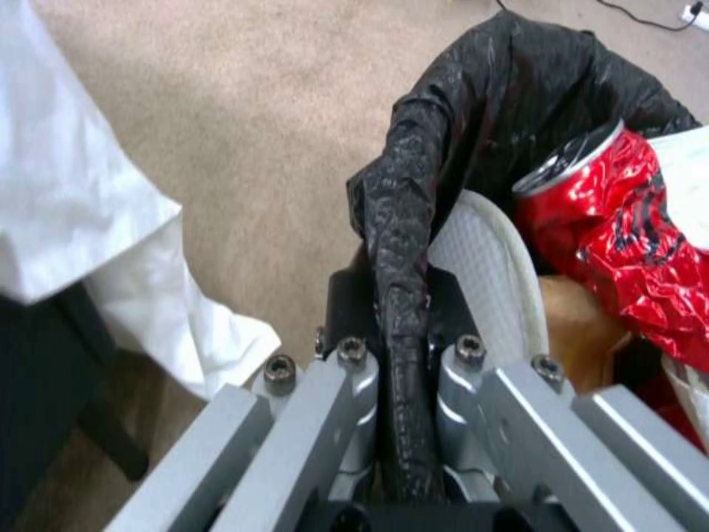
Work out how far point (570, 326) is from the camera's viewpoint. ~15.2 centimeters
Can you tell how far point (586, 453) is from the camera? ~6.2 centimeters
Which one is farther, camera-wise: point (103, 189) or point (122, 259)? point (122, 259)
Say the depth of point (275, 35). ~92.2 centimeters
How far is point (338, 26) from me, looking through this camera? ~99.2 centimeters
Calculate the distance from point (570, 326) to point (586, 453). ~10.4 centimeters
